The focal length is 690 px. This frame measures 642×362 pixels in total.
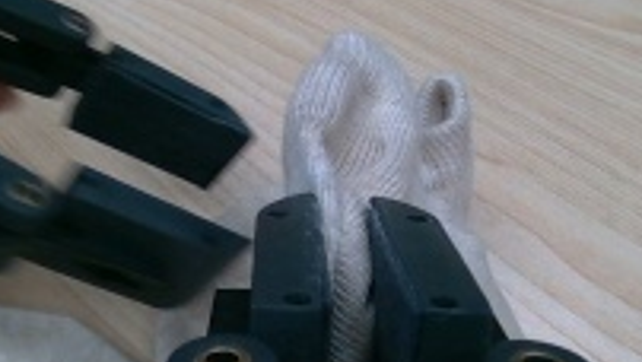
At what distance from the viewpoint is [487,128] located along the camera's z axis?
0.22 meters

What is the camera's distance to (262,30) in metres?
0.26

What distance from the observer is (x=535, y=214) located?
19.8 centimetres

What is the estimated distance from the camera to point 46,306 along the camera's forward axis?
0.18m

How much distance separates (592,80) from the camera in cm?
23.9

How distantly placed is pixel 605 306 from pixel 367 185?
110 mm

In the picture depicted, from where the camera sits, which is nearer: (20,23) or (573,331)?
(20,23)

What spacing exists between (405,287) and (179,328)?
101mm

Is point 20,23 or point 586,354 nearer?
point 20,23

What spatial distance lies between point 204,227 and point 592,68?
0.17m

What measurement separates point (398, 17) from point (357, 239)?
0.629ft

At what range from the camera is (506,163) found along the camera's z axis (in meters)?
0.21

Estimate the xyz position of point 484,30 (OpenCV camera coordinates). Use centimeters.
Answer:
(5.9, -5.4, 25.9)

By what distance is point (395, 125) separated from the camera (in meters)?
0.10

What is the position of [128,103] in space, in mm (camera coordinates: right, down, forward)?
(-44, -18, 157)

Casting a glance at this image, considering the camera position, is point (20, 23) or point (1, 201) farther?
point (20, 23)

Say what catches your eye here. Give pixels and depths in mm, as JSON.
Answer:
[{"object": "sock", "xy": [376, 122], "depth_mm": 100}]

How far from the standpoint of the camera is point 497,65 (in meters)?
0.24
